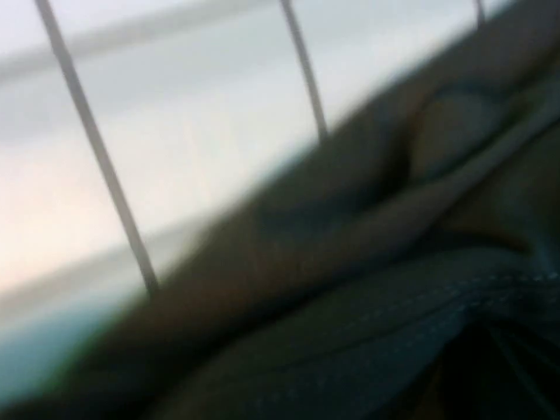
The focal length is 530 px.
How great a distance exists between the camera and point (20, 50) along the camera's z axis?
141 mm

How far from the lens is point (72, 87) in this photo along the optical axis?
0.475 feet

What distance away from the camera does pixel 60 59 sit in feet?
0.472

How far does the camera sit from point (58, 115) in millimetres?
144

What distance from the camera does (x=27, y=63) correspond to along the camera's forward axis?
14.2 centimetres

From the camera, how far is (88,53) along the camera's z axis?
14.5cm

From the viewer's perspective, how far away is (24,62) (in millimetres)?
141

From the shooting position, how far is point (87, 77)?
146mm
